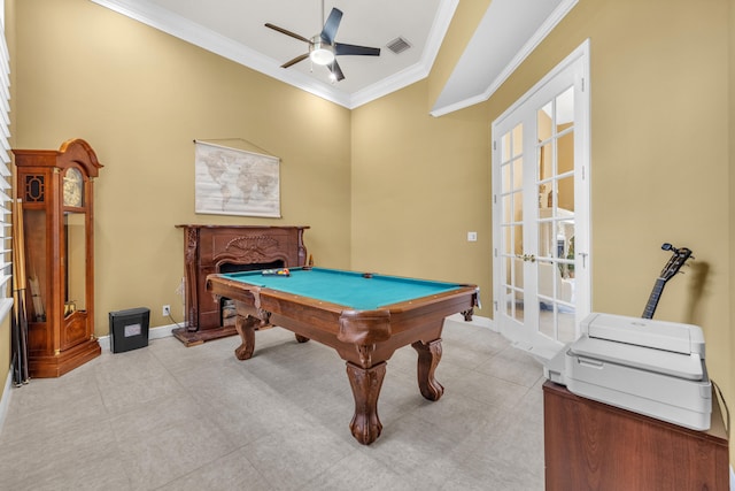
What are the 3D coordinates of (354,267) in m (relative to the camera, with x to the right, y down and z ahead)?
(-0.24, 0.39, 5.39)

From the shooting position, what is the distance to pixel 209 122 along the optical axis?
3.79m

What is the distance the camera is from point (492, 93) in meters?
3.68

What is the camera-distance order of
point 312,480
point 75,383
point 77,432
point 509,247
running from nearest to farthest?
point 312,480
point 77,432
point 75,383
point 509,247

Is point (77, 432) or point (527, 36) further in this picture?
point (527, 36)

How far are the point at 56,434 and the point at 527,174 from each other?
13.2ft

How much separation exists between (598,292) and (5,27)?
4.81 m

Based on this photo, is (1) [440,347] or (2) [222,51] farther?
(2) [222,51]

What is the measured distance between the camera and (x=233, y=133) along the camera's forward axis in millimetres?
3980

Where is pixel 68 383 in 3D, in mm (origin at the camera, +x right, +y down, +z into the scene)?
(-2297, 1058, 2316)

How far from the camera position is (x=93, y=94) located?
9.92 feet

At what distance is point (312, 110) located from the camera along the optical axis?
4863mm

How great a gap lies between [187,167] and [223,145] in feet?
1.74

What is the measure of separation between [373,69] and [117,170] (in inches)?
140

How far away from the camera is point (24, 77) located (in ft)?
8.84

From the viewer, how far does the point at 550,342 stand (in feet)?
8.88

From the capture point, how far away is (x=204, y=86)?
3.74 m

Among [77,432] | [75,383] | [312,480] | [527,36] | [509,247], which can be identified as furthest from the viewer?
[509,247]

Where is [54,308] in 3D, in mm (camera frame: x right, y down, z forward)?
(-2595, 524, 2502)

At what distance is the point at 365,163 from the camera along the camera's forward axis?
5238mm

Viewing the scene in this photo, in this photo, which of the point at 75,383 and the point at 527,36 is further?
the point at 527,36

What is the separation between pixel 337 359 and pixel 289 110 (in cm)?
367

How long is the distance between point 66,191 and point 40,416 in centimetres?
187
